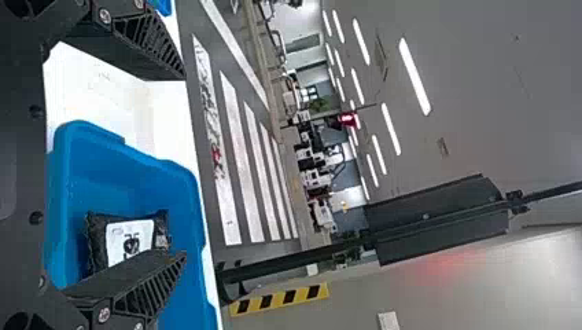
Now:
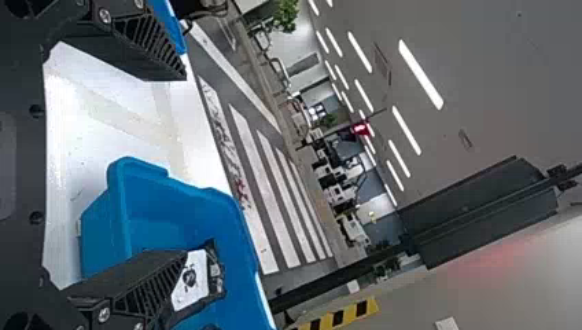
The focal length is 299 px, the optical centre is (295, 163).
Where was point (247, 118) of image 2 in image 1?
[236, 89]
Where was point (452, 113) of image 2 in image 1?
[437, 120]
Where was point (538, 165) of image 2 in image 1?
[500, 187]
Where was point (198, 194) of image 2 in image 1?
[154, 165]
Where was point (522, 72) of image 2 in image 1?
[508, 94]
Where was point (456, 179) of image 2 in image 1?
[428, 184]
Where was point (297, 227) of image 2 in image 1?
[267, 205]
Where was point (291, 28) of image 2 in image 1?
[297, 3]
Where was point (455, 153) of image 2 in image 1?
[431, 159]
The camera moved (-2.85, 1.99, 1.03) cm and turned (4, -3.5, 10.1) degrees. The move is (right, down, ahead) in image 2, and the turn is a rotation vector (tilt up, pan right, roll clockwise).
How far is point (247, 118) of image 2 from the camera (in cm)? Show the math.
Same point in image 1: (236, 89)
Lens distortion: small
Without the rotation = (236, 89) rotated by (-4, 3.5, -10.1) degrees = (245, 121)
Disparity in y = 121 − 118 = 3 px, too small to triangulate
Estimated depth ≈ 460.7 cm
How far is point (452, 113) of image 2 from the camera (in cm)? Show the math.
Same point in image 1: (437, 120)
Lens distortion: small
Without the rotation = (437, 120) rotated by (-4, 3.5, -10.1) degrees = (450, 114)
Disparity in x = 450 − 452 = -2 px, too small to triangulate
Estimated depth ≈ 413.0 cm
